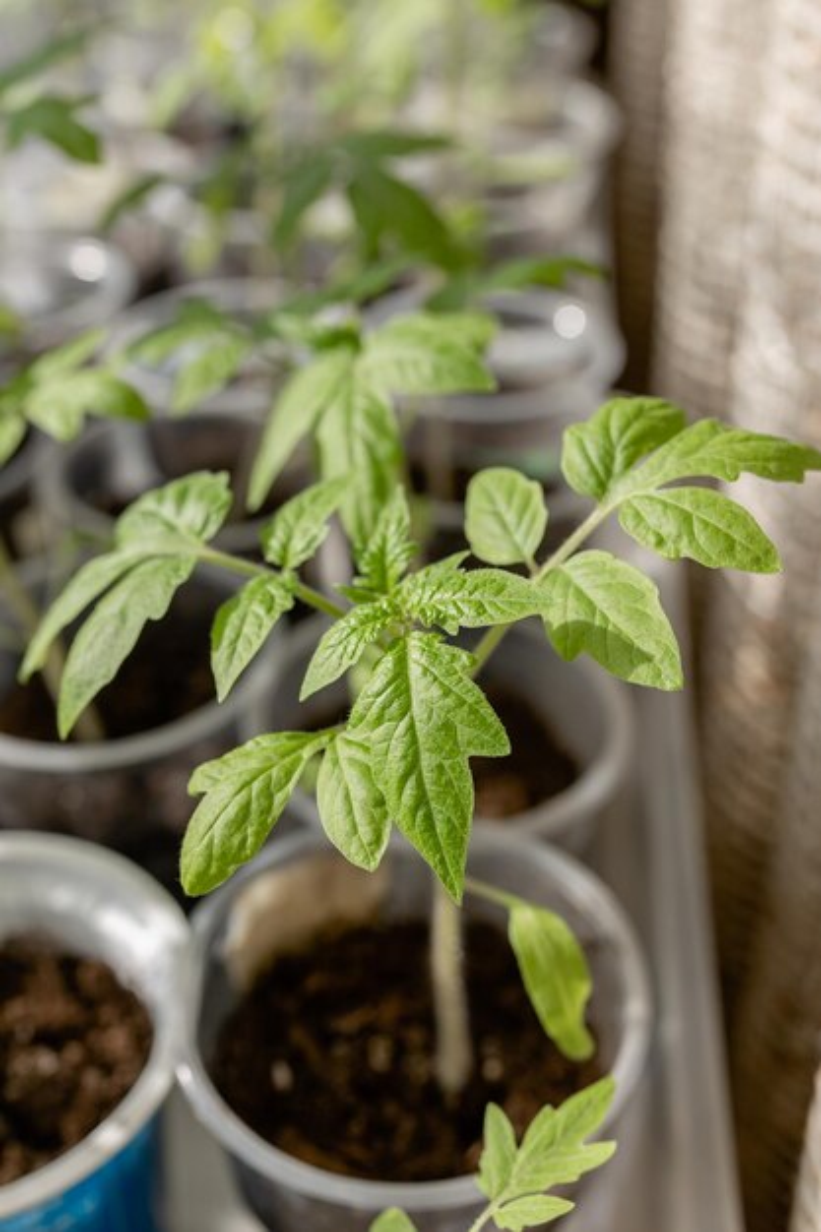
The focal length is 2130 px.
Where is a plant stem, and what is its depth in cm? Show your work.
Location: (449, 996)
Endpoints: (438, 882), (455, 1095)
Span in pixels = sqrt((455 - 438)^2 + (1095 - 882)^2) = 214 px
Physical span ≈ 3.7 cm
Depth = focal length * physical span / span in pixels = 2130 * 3.7 / 214 = 36.8 cm
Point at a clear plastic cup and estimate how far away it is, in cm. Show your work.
Location: (152, 465)
Endpoints: (38, 481), (304, 465)
Span in pixels = sqrt((304 - 38)^2 + (481 - 465)^2) = 266 px
Physical span ≈ 6.6 cm
Depth = focal length * physical span / span in pixels = 2130 * 6.6 / 266 = 52.8 cm
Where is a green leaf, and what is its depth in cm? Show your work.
Location: (428, 746)
Endpoints: (414, 634), (457, 900)
Span in pixels = sqrt((457 - 414)^2 + (900 - 634)^2) = 269 px
Physical span ≈ 3.5 cm
Depth = focal length * physical span / span in pixels = 2130 * 3.5 / 269 = 27.7 cm
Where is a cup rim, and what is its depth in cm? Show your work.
Location: (402, 1191)
Endpoints: (193, 1108), (638, 947)
Span in pixels = sqrt((638 - 193)^2 + (1108 - 947)^2) = 473 px
Physical span ≈ 7.8 cm
Depth = focal length * physical span / span in pixels = 2130 * 7.8 / 473 = 35.1 cm
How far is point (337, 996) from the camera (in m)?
0.39
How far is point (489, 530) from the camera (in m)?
0.32
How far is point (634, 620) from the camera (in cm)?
28.9
